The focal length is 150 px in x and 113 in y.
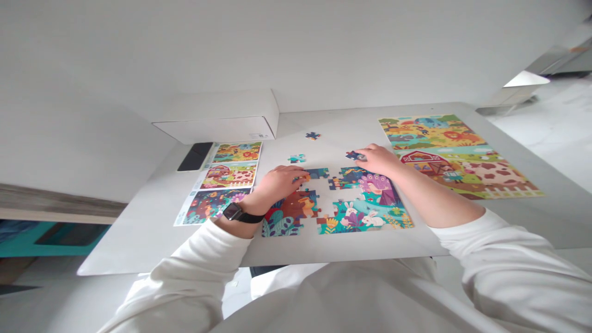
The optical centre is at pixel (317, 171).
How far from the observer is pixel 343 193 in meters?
0.399

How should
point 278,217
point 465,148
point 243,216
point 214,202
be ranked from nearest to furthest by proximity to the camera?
point 243,216 < point 278,217 < point 214,202 < point 465,148

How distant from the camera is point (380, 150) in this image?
394 mm

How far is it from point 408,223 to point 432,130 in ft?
1.544

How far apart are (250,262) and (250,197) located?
0.192m

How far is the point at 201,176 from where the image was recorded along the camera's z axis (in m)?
0.463

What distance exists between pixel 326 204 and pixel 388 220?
15.7cm

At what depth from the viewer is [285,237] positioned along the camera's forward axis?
13.30 inches

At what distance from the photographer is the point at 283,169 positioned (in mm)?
376

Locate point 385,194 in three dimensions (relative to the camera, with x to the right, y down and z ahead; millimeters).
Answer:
(184, 84, 395)

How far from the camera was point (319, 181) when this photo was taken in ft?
1.406

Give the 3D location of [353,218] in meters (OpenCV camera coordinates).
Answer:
(0.088, 0.154, 0.357)

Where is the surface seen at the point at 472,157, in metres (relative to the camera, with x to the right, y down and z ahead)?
(0.495, -0.058, 0.466)

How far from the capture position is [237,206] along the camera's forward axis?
0.293 m

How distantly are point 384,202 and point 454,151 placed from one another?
358mm

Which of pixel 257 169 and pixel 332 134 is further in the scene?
pixel 332 134

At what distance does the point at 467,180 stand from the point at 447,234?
0.814 ft

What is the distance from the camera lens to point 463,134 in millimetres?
525

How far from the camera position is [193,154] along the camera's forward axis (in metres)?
0.509

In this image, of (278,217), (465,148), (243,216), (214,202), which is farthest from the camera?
(465,148)

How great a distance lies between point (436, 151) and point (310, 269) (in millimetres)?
606

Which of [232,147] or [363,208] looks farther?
[232,147]

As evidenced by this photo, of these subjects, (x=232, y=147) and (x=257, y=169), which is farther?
(x=232, y=147)
